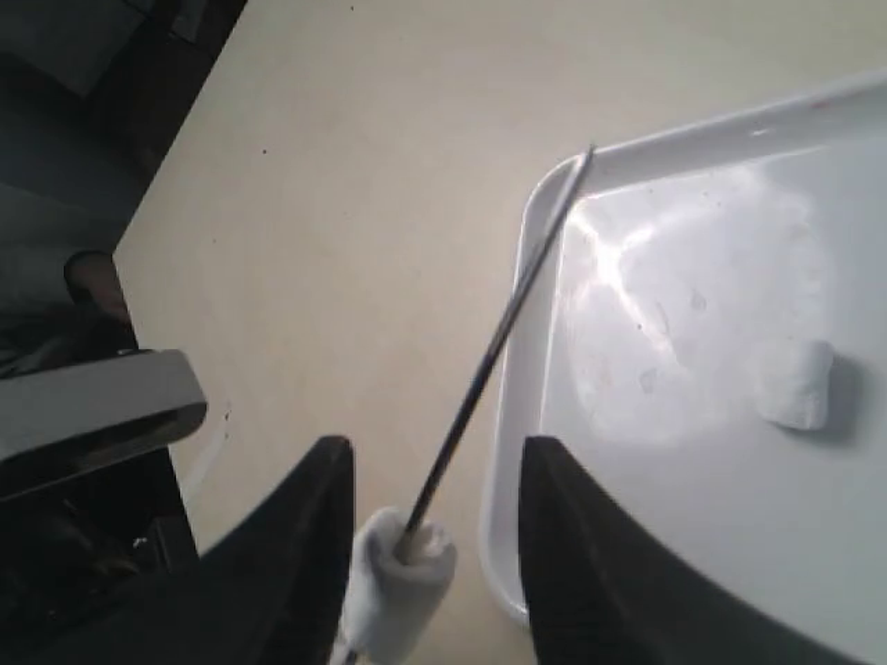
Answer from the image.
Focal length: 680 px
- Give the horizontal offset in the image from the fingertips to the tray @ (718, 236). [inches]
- About 4.1 inches to the right, I think.
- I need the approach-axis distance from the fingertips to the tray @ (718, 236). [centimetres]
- About 14.4 centimetres.
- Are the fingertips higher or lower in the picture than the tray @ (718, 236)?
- The fingertips are lower in the picture.
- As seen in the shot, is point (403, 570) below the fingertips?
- Yes.
